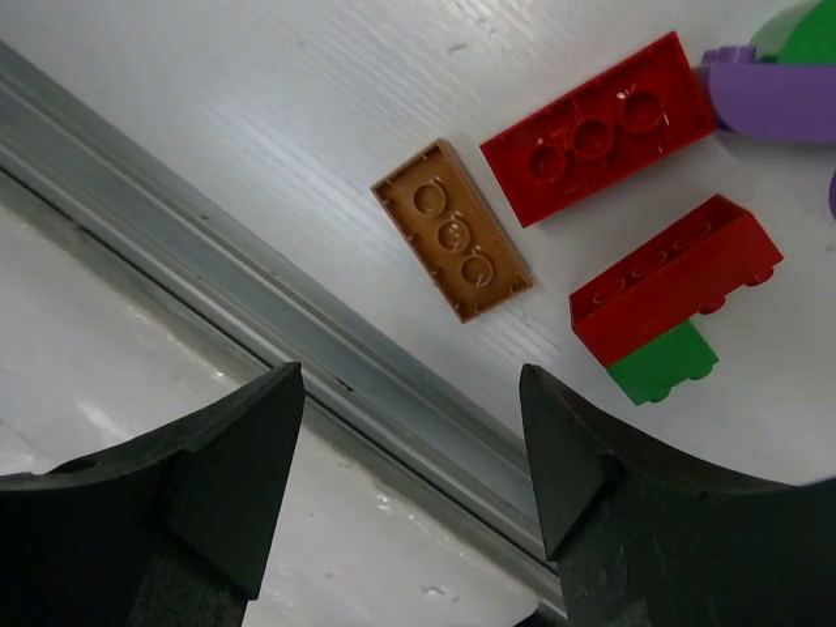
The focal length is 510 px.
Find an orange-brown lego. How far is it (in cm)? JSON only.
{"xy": [427, 196], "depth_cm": 18.9}
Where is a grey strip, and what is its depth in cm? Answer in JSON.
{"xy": [59, 146], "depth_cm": 22.9}
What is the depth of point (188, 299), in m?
0.25
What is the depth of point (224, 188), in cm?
21.4
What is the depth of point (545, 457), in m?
0.12
